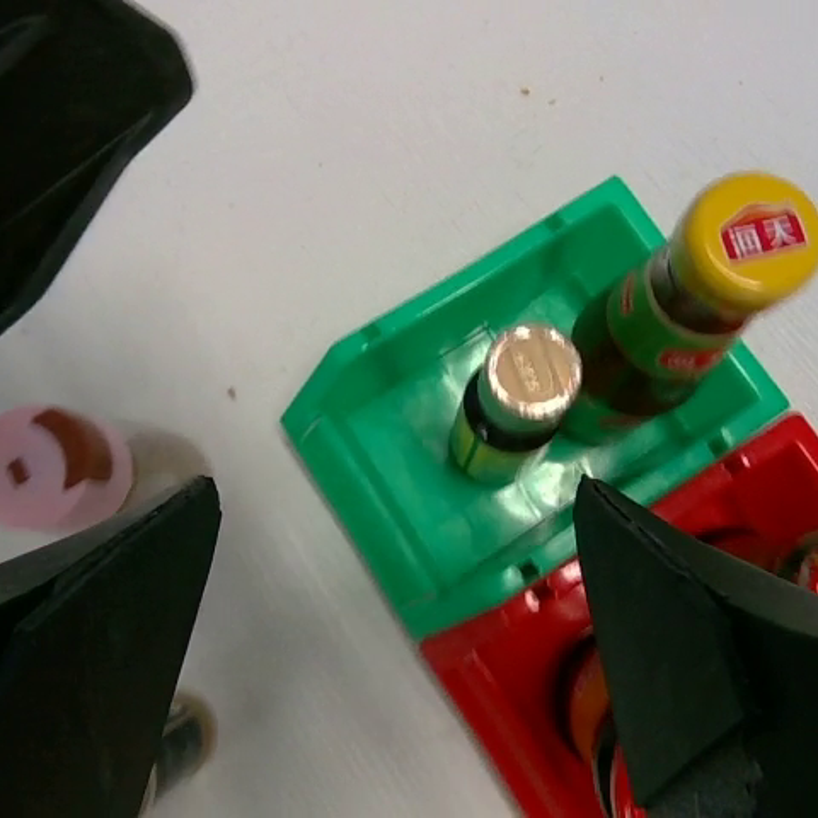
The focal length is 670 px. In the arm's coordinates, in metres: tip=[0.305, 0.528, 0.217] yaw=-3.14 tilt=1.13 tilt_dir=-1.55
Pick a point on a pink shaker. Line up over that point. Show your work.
Pink shaker: pixel (50, 469)
Where the gripper would land: (417, 537)
Offset right in the picture ≈ -0.129 m
Offset up in the picture ≈ 0.017 m
Picture right, in the arm's axes = (cos(yaw), sin(yaw)) = (cos(-3.14), sin(-3.14)) = (-1.000, -0.002)
Picture up, in the arm's axes = (-sin(yaw), cos(yaw)) = (0.002, -1.000)
Move = offset right · picture right + offset up · picture up = -0.129 · (-1.000, -0.002) + 0.017 · (0.002, -1.000) = (0.129, -0.017) m
New position = tip + move = (0.305, 0.528) + (0.129, -0.017) = (0.434, 0.511) m
Distance to move = √(0.129² + (-0.017)²) = 0.130 m
Already lined up (within 0.02 m)? 0.130 ≥ 0.02, so no
